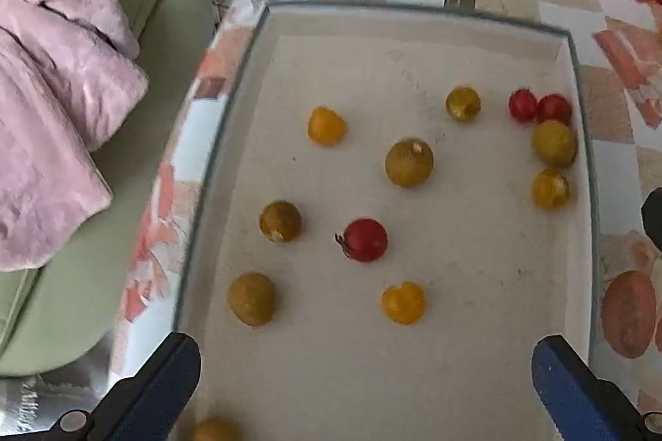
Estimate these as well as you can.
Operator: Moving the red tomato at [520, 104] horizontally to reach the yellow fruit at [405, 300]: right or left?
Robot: left
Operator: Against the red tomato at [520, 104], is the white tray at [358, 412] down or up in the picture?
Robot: down
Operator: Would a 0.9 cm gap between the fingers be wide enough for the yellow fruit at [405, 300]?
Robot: no
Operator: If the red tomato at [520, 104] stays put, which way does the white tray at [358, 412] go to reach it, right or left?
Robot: right
